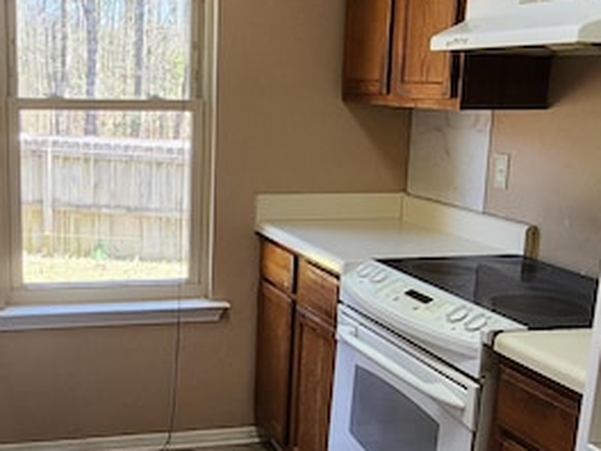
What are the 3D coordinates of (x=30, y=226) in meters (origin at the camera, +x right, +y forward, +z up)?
(-1.01, 3.25, 0.00)

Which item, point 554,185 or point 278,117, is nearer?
point 554,185

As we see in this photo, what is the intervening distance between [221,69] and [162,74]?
0.73 feet

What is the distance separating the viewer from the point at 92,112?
3269 millimetres

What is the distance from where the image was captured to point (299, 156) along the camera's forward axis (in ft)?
11.6

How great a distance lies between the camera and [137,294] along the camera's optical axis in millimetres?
3439

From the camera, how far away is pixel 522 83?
2.85 m

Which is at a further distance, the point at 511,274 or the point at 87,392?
the point at 87,392

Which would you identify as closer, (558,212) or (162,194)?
(558,212)

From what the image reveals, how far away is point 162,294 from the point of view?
11.4ft

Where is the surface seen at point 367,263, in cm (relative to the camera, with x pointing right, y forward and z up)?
(19, 272, -12)

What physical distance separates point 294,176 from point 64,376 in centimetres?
119

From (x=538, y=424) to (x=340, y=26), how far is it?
203cm

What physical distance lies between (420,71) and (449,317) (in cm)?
108

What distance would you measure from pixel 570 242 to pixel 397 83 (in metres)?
0.79

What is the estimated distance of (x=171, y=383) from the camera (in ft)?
11.5

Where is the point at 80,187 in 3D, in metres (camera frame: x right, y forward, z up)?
(-0.83, 3.31, 0.14)

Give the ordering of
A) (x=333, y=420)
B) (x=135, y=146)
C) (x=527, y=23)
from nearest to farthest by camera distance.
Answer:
(x=527, y=23), (x=333, y=420), (x=135, y=146)

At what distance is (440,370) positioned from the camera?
2.22m

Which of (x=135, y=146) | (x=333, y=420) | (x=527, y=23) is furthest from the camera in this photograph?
(x=135, y=146)

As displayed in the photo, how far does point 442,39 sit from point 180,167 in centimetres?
123

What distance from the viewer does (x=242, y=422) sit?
3640mm

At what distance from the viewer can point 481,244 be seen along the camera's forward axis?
3.17 meters
